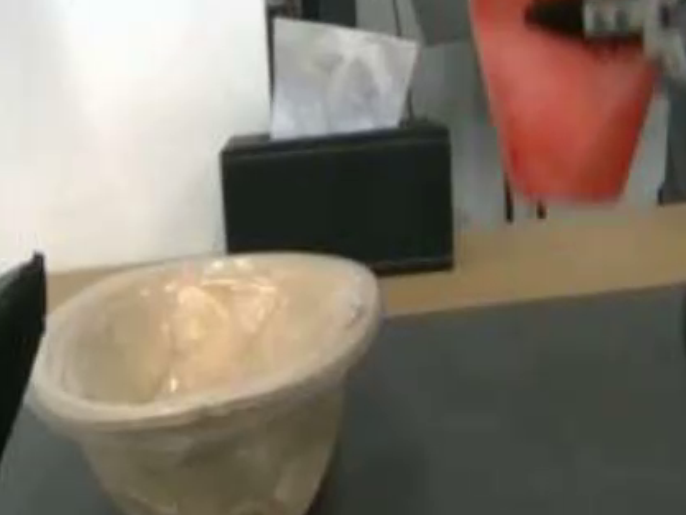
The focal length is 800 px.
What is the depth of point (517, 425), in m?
0.428
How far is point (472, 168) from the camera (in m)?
2.934
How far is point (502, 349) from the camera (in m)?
0.523
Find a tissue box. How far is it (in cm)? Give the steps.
Pixel: (364, 196)
Edges: (225, 209), (451, 194)
Size in the image = sqrt((451 - 225)^2 + (209 - 194)^2) = 226 px
Real size: about 19.6 cm
Distance = focal length * real size / size in the image = 800 * 19.6 / 226 = 69.4 cm
